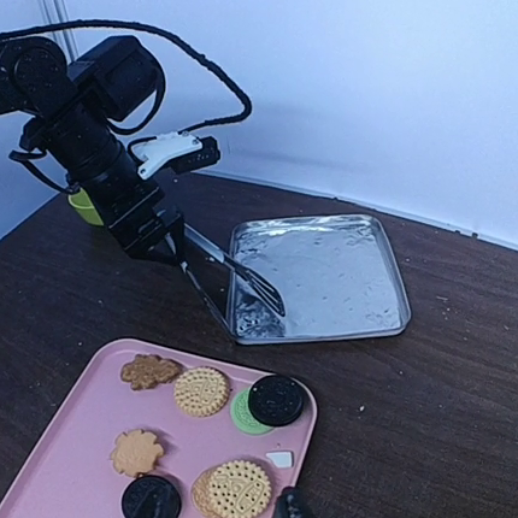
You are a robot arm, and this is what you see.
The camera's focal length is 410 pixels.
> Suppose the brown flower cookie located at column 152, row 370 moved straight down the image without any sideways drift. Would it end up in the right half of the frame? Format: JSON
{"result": "no"}
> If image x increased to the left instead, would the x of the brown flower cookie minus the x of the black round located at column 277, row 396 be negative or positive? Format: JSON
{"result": "positive"}
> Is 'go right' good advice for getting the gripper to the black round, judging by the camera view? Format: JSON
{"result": "yes"}
